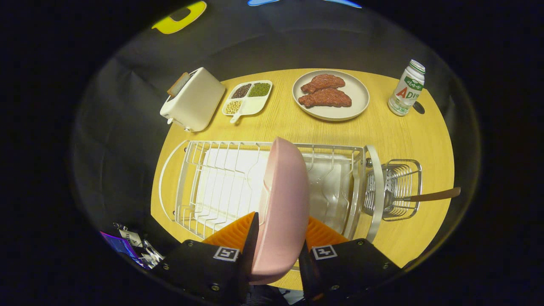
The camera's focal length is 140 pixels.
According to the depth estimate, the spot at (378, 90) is 26.7 centimeters from the camera.
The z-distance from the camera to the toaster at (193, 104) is 34.4 centimeters.
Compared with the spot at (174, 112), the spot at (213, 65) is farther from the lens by 12.7 centimeters.
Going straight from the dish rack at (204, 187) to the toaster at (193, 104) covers 28.8 centimeters.
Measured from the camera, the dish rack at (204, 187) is 32.7 centimeters away.
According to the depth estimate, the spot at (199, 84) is 33.7 centimeters from the camera.
